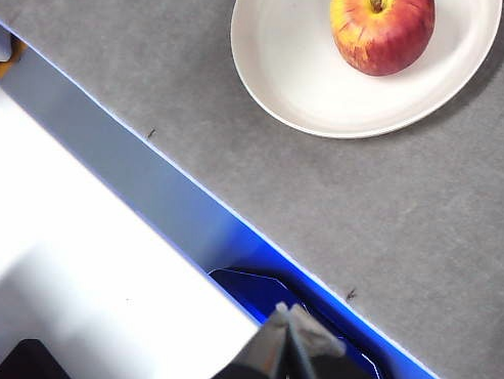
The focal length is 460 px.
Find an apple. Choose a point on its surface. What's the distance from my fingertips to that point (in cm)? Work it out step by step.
Where the fingertips would meet: pixel (288, 320), depth ~ 13.4 cm
Apple: pixel (383, 26), depth ~ 29.8 cm
Forward = object depth - fingertip depth = 29.8 - 13.4 = 16.4 cm
Right of the fingertips ~ 6.1 cm
Down from the fingertips ~ -15.8 cm
Total distance = sqrt(forward**2 + right**2 + down**2) = sqrt(16.4**2 + 6.1**2 + (-15.8)**2) = 23.6 cm
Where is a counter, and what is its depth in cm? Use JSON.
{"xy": [445, 243], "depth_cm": 31.4}
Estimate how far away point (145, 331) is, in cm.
35.5
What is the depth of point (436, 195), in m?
0.323
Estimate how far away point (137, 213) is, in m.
0.379
